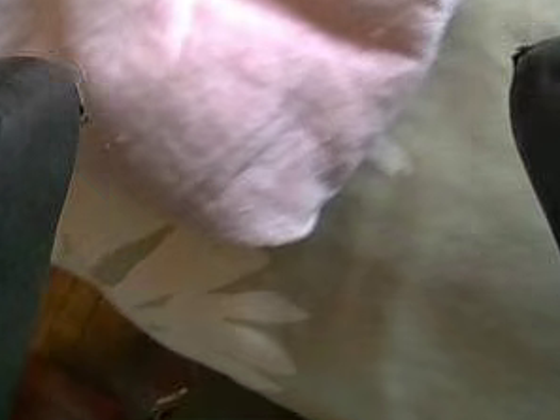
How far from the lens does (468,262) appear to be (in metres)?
0.14

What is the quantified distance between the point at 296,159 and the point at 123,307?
0.07 m

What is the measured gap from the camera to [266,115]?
0.361ft

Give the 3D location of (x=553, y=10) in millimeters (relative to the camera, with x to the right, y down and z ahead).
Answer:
(45, -33, 121)

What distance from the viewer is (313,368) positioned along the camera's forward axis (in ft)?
0.53

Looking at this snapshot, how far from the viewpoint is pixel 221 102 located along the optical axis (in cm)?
10.8

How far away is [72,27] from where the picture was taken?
4.07 inches

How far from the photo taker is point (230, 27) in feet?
0.35

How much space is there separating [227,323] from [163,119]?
66 millimetres

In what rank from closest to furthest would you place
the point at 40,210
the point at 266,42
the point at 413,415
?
the point at 40,210 < the point at 266,42 < the point at 413,415

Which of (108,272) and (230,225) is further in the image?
(108,272)

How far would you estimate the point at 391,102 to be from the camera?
0.388 ft

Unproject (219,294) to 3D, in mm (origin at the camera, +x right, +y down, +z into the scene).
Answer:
(-13, 18, 160)

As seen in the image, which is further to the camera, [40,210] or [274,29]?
[274,29]

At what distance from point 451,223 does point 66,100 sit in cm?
7.0

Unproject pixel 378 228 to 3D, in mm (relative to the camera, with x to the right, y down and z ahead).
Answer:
(17, 3, 136)

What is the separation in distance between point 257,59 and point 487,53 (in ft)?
0.14

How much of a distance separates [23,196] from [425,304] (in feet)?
0.28

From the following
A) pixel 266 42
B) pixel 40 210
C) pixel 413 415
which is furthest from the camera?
pixel 413 415

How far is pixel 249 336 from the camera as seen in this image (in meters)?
0.16

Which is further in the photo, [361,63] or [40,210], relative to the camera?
[361,63]

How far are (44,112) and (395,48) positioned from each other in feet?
0.18

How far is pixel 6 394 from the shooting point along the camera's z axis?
7.8 centimetres
